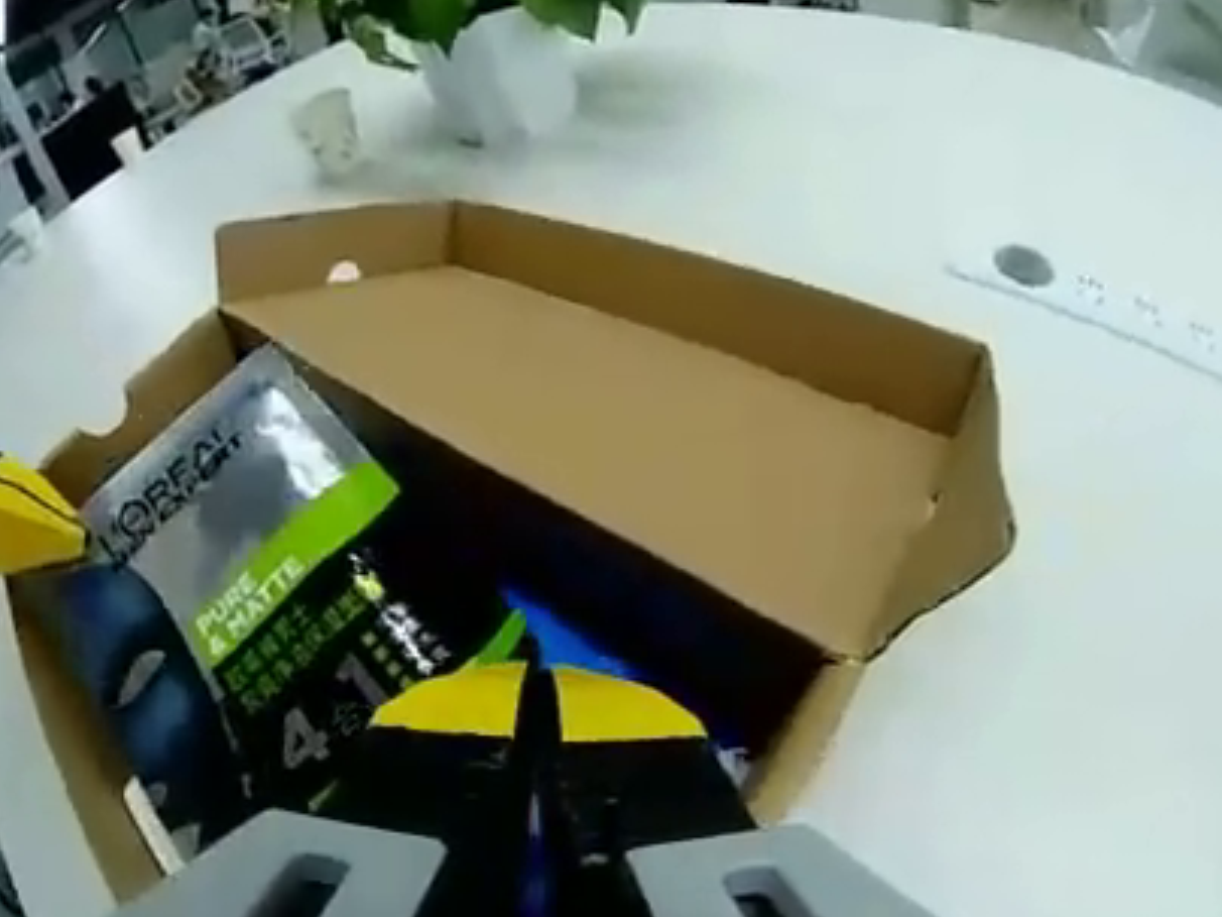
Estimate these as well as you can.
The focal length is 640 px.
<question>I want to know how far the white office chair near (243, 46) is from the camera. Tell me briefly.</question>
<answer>174.0 inches from the camera.</answer>
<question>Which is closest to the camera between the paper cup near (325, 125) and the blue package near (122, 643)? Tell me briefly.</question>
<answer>That would be the blue package.</answer>
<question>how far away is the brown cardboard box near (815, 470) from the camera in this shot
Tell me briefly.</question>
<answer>The camera is 7.0 inches from the brown cardboard box near (815, 470).</answer>
